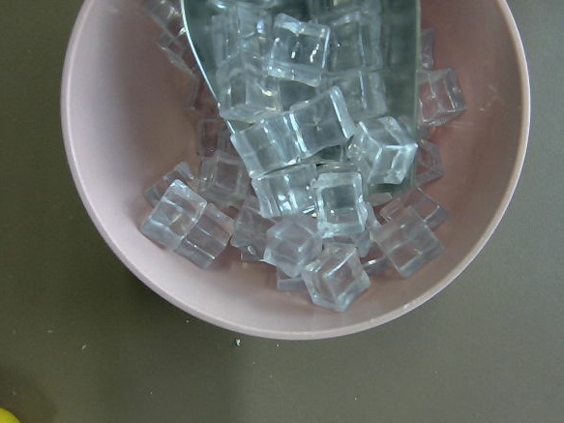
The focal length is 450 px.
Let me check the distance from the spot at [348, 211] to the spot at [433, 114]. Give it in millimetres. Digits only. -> 77
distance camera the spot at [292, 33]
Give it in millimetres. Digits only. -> 192
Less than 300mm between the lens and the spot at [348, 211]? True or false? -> True.
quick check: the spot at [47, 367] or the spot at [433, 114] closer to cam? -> spot at [433, 114]
